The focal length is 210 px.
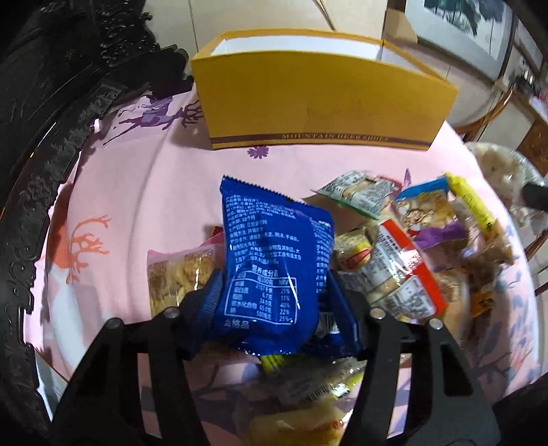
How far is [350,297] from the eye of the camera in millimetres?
86

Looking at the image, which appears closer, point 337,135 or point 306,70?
point 306,70

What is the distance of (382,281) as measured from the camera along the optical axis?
0.343 ft

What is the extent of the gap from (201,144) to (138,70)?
0.936 ft

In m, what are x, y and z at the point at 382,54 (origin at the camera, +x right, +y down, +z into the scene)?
(0.224, -0.336, 0.289)

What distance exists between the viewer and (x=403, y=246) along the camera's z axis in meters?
0.109

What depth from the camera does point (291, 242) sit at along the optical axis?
113 millimetres

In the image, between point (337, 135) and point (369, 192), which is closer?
point (369, 192)

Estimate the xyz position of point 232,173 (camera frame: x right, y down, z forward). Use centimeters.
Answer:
(-4.6, -5.0, 23.1)

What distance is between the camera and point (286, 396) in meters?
0.109

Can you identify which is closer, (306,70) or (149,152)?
(306,70)

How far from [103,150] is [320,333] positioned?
422mm

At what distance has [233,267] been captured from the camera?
10.8cm

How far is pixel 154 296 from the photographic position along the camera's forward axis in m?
0.133

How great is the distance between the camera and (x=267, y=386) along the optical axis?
12.2 centimetres

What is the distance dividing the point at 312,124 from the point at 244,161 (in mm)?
92

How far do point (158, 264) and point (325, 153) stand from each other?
0.715 feet

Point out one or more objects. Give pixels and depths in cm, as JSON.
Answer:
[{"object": "blue snack packet", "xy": [274, 254], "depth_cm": 10.8}]
